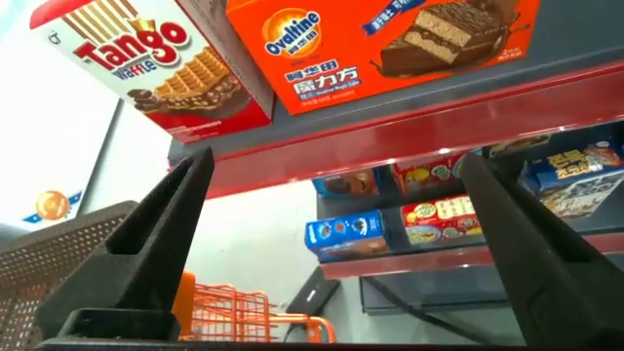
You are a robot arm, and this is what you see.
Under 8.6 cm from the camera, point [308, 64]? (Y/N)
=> N
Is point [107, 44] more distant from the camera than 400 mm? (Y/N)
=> N
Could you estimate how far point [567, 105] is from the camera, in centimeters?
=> About 21.4 cm
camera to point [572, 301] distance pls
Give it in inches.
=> About 2.9 in
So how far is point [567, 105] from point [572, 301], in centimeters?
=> About 19.7 cm
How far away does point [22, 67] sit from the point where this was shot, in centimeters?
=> About 144.3 cm
